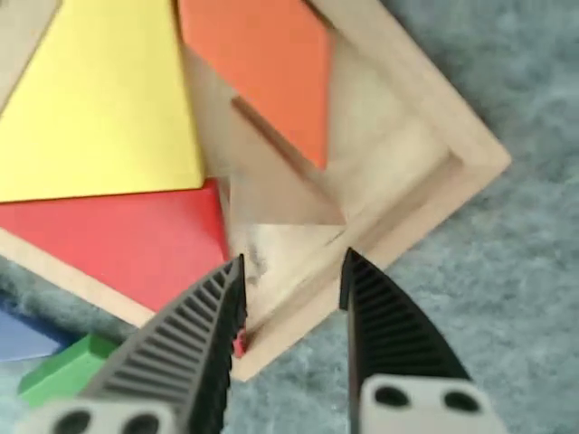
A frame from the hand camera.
camera-to-square wooden tray at pixel (x=435, y=153) distance: 0.110 metres
extra camera distance the point at (x=294, y=275) compared to the yellow triangle at pixel (x=99, y=108): 0.037 metres
the point at (x=58, y=417) depth: 0.069 metres
the yellow triangle at pixel (x=99, y=108)–the square wooden tray at pixel (x=435, y=153) distance: 0.086 metres
the point at (x=124, y=126) camera depth: 0.101 metres
